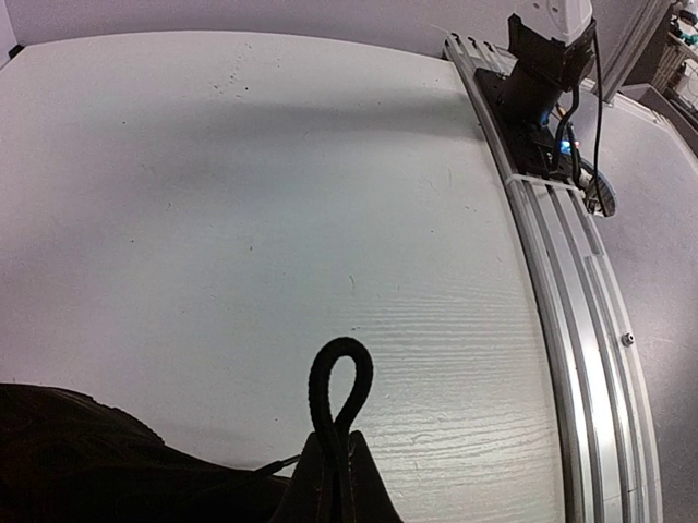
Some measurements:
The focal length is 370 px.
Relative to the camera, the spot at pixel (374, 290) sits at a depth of 9.9 inches.
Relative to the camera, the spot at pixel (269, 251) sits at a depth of 10.1 inches.
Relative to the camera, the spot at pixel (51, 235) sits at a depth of 9.2 inches.
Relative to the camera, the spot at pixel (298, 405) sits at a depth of 8.0 inches.
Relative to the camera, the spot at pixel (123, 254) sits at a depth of 9.3 inches.
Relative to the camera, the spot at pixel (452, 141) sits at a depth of 14.2 inches.
